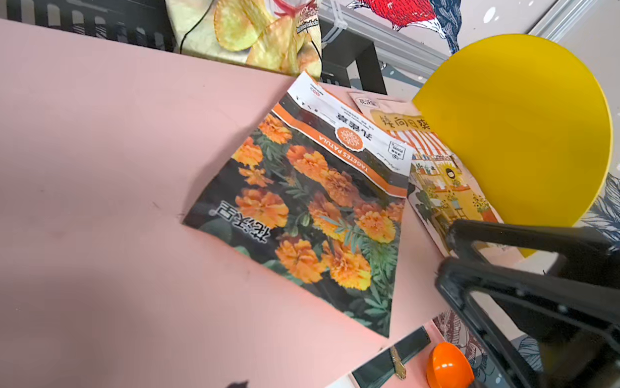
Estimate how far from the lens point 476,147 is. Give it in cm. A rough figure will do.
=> 31
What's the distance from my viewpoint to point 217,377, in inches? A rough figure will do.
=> 5
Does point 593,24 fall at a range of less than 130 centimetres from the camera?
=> yes
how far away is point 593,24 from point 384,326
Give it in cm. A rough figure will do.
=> 69
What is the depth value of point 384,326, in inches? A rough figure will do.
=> 7
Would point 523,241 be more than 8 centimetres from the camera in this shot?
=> yes
